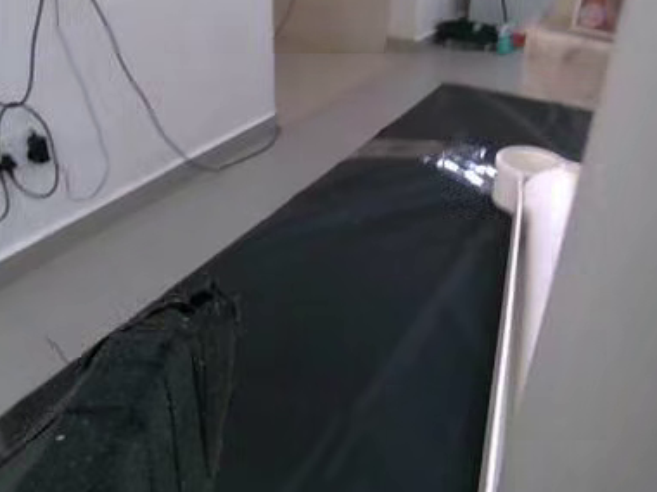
Tell me how far into the scene point x=123, y=365 sits, measured from the camera. Answer in a sentence. Answer: Point x=123, y=365 is at a depth of 8 cm.
What's the camera depth reading for point x=528, y=64? Answer in a sentence. Answer: From the look of it, point x=528, y=64 is 116 cm from the camera.
Report the depth value at point x=588, y=173. Answer in a sentence. Answer: The camera sees point x=588, y=173 at a depth of 8 cm.
Depth of point x=400, y=266 from the viewer? Answer in a sentence. Answer: The distance between the lens and point x=400, y=266 is 48 cm.
What's the camera's distance to point x=182, y=491? Answer in a sentence. Answer: From the lens, point x=182, y=491 is about 8 cm away.
Is point x=360, y=346 more in the foreground than point x=376, y=435? (Y/N) Answer: N.
